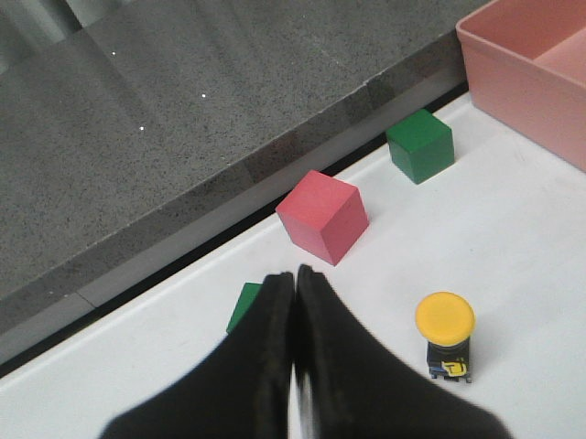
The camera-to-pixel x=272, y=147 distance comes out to 46.4cm.
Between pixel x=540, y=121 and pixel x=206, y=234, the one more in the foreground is pixel x=540, y=121.
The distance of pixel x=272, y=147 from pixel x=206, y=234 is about 12.9cm.
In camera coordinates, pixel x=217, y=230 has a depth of 51.3cm.
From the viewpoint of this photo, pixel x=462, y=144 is 49.8cm away.
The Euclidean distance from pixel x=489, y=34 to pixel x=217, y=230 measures 36.6cm.
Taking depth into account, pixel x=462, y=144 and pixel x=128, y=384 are 42.5cm apart.
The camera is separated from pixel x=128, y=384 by 43.6cm.
